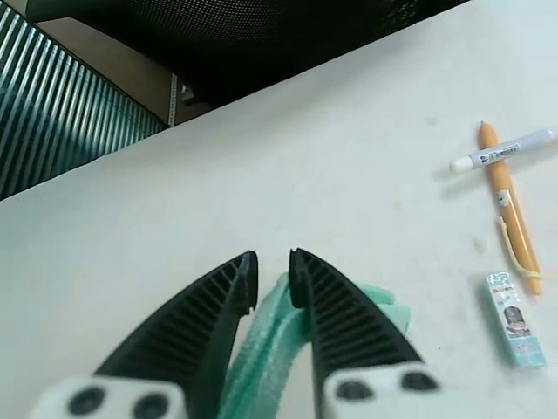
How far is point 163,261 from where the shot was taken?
0.396 m

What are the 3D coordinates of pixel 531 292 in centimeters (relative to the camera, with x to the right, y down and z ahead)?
(16.4, 5.6, 26.8)

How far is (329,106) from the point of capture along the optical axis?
40.0 cm

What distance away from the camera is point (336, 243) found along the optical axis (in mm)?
334

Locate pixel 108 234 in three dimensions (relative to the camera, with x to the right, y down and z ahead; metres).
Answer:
(-0.204, 0.028, 0.444)

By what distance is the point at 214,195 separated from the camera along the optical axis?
40.7 cm

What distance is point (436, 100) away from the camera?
35.7cm

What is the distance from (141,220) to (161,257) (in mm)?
59

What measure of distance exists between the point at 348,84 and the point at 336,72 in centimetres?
2.3

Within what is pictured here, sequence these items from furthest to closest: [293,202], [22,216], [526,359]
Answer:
[22,216] → [293,202] → [526,359]

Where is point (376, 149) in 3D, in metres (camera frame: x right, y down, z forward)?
(0.079, -0.055, 0.359)

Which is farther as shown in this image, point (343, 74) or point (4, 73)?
point (4, 73)

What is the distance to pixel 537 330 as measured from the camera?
0.846 ft

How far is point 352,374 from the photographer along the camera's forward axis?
0.271 ft

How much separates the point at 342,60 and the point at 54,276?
0.401 metres

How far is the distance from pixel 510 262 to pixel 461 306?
1.84 inches

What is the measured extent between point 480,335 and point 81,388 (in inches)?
10.33

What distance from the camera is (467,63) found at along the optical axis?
14.20 inches

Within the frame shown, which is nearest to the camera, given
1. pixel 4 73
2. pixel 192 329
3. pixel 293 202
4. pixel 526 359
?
pixel 192 329

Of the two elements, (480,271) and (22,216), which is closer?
(480,271)

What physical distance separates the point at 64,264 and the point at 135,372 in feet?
1.427

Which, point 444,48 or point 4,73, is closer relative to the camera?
point 444,48

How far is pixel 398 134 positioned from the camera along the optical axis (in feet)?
1.170
